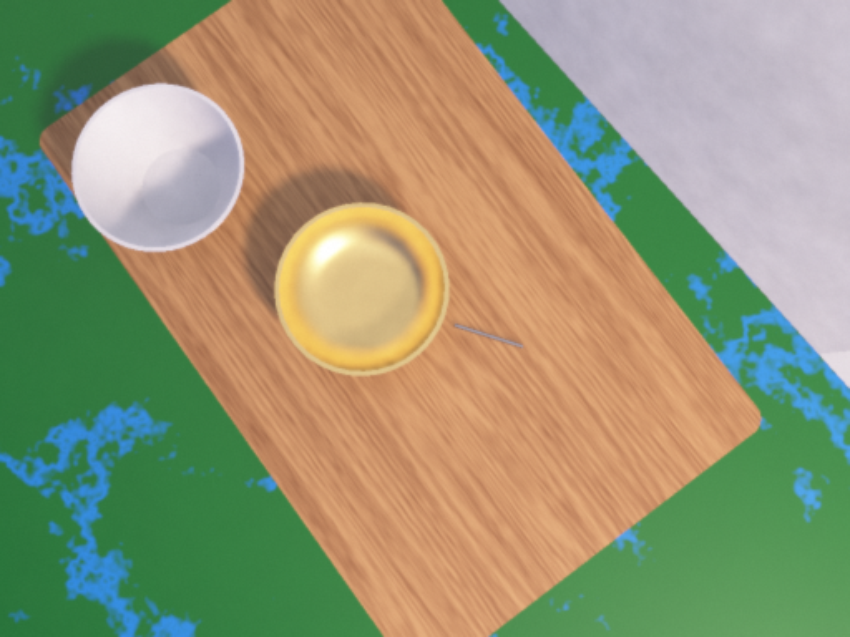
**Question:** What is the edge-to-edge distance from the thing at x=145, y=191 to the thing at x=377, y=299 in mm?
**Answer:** 41 millimeters.

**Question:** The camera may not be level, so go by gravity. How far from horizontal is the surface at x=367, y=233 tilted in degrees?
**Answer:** 39°.

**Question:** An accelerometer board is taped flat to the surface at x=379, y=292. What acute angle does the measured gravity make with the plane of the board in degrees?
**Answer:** 90°.

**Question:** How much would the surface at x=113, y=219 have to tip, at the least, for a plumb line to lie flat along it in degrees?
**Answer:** 27°.

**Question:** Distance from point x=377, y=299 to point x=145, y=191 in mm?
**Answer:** 178 millimeters.

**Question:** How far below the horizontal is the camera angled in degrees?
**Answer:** 84°.

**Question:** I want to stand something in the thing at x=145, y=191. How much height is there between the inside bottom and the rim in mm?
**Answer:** 45 millimeters.

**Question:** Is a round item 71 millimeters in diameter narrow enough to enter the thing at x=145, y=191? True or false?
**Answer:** True.

